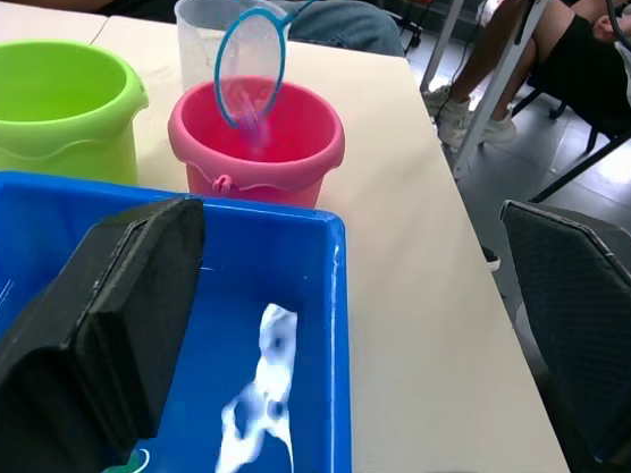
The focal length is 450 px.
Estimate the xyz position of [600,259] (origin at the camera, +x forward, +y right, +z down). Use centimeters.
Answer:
(6.6, 4.3, 0.3)

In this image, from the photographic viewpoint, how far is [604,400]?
0.215 feet

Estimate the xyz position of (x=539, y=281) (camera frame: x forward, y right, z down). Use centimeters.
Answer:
(8.3, 4.3, 0.9)

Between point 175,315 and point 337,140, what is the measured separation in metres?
0.231

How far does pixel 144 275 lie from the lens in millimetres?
65

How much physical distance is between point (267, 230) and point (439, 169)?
11.02 inches

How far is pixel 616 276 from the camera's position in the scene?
0.063 metres

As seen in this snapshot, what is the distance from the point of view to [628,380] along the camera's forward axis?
6.1 cm

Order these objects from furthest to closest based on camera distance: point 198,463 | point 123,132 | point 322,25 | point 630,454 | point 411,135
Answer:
1. point 322,25
2. point 411,135
3. point 123,132
4. point 198,463
5. point 630,454

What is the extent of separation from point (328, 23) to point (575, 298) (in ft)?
2.911

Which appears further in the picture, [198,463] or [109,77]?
[109,77]

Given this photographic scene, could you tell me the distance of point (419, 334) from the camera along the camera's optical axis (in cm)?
31.1

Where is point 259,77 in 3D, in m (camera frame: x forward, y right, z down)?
(0.314, -0.039, -0.111)

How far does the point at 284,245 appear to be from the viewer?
264 millimetres

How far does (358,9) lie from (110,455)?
929mm

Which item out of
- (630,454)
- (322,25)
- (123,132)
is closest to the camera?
(630,454)

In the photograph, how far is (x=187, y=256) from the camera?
0.287 ft

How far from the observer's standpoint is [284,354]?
10.39 inches

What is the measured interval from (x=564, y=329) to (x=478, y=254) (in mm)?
325

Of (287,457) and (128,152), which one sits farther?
(128,152)

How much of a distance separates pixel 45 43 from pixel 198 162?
0.154 m

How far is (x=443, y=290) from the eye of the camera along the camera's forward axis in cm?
34.7

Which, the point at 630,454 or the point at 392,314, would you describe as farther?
the point at 392,314
